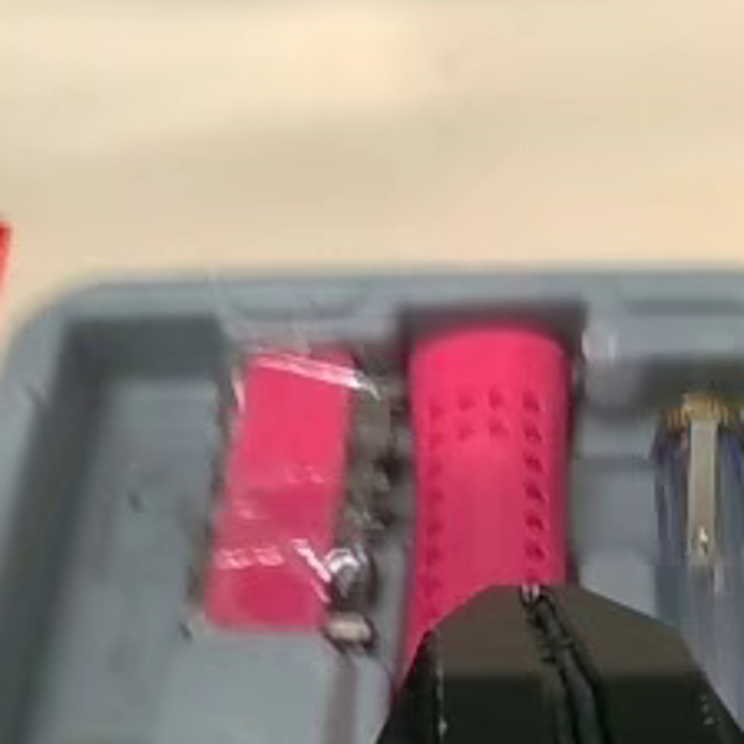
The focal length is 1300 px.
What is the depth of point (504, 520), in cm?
17.2
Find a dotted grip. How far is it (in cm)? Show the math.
Pixel: (487, 388)
Edges: (418, 496), (563, 500)
Apparent size = √((563 - 418)² + (500 - 496)²) = 145 px
Actual size ≈ 2.0 cm
Depth = focal length × actual size / apparent size = 1300 × 2.0 / 145 = 17.9 cm
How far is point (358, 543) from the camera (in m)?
0.176
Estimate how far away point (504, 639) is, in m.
0.082
